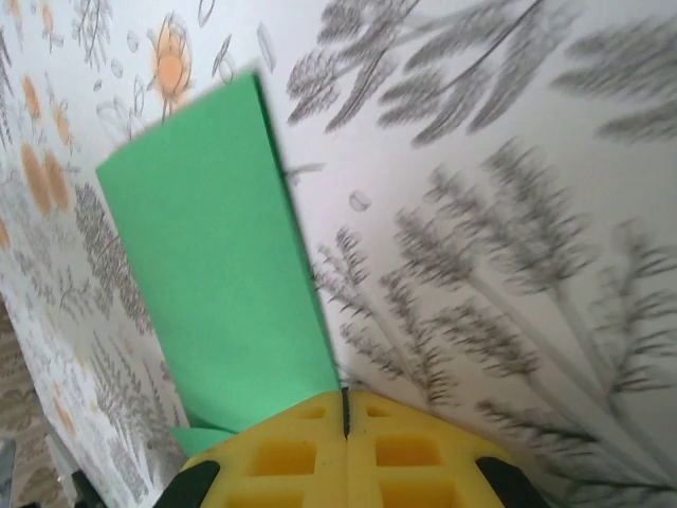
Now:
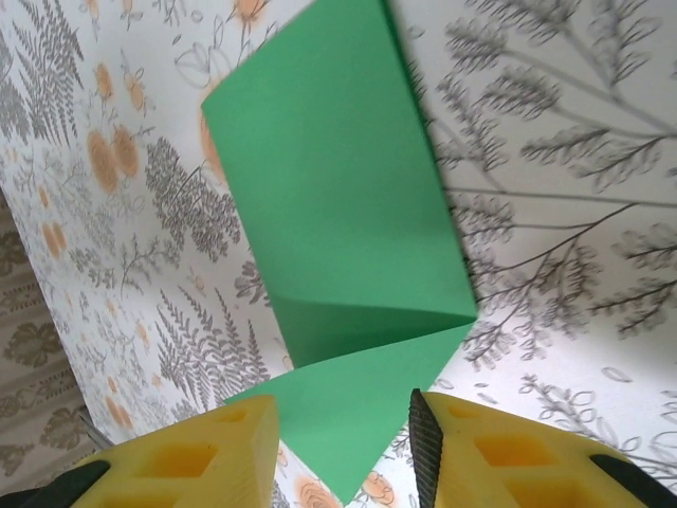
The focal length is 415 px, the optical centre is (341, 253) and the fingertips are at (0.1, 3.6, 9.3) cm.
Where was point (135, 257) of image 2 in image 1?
[70, 289]
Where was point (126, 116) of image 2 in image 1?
[54, 145]
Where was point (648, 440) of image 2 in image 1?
out of view
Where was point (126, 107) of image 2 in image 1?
[53, 135]
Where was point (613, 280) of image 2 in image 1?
out of view
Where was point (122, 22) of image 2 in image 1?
[44, 41]
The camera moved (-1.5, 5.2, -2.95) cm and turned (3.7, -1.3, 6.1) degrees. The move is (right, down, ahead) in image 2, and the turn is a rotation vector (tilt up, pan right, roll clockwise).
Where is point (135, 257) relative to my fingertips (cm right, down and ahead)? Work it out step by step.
In image 1: (70, 289)
Lens distortion: small
With the camera's turn undone = (70, 289) rotated by (-3.7, 1.3, -6.1) degrees = (87, 344)
Parallax in y = 344 - 257 = 87 px
Pixels from centre = 344 - 253 = 91 px
Depth = (focal length · move down - pixels from centre · move ahead) / parallax = (415 · 5.2 - 91 · (-2.95)) / 87 = (2158 - (-268.45)) / 87 = 2426.45 / 87 = 27.9 cm
Right of the camera ≈ -14.0 cm
Down from the camera ≈ 0.3 cm
Offset = (right, down, depth) - fingertips = (-14.0, 0.3, 27.9) - (0.1, 3.6, 9.3) = (-14.1, -3.3, 18.6) cm
Between the fingers? no
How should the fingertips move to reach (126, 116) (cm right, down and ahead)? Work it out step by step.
In image 1: (54, 145)
Lens distortion: small
With the camera's turn undone = (54, 145) rotated by (-3.7, 1.3, -6.1) degrees = (63, 204)
Parallax in y = 204 - 116 = 88 px
Pixels from centre = 204 - 253 = -49 px
Depth = (focal length · move down - pixels from centre · move ahead) / parallax = (415 · 5.2 - (-49) · (-2.95)) / 88 = (2158 - 144.55) / 88 = 2013.45 / 88 = 22.9 cm
Right of the camera ≈ -12.0 cm
Down from the camera ≈ -7.7 cm
Offset = (right, down, depth) - fingertips = (-12.0, -7.7, 22.9) - (0.1, 3.6, 9.3) = (-12.1, -11.3, 13.6) cm
Between the fingers? no
